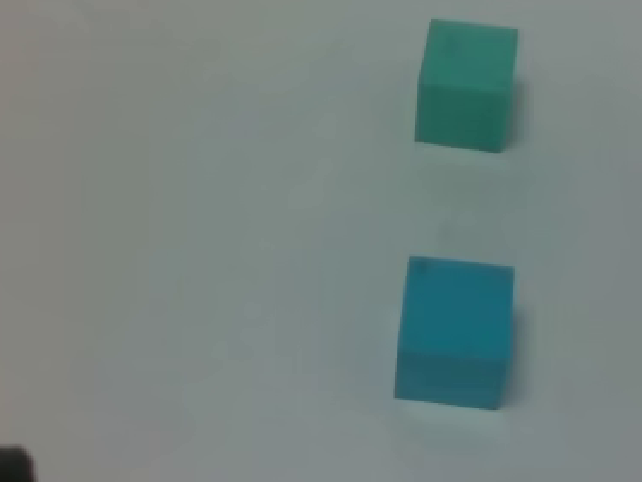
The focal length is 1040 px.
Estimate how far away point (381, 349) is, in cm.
42.3
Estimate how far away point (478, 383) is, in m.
0.393
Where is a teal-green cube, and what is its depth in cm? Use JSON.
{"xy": [466, 79], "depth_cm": 46.6}
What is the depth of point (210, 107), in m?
0.504
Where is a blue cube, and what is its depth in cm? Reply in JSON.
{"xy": [455, 354], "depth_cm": 38.0}
